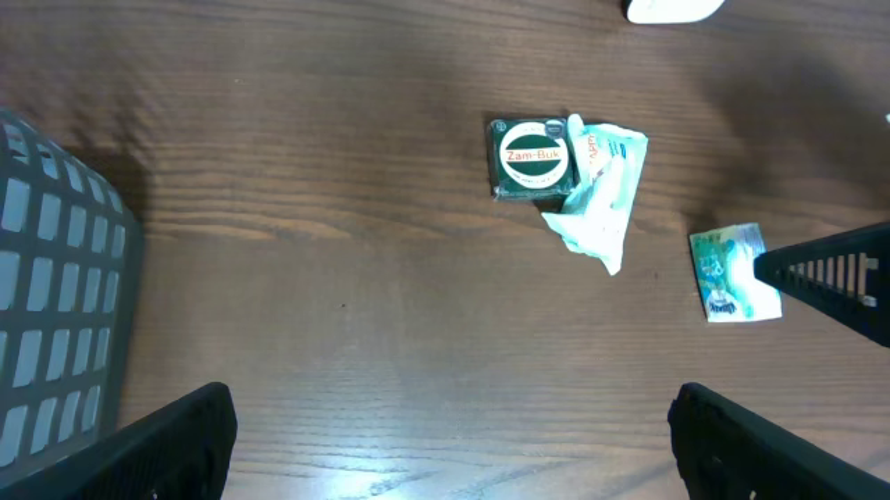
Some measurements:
Am I right that the dark green Zam-Buk tin is wider than 100 mm? Yes or no? no
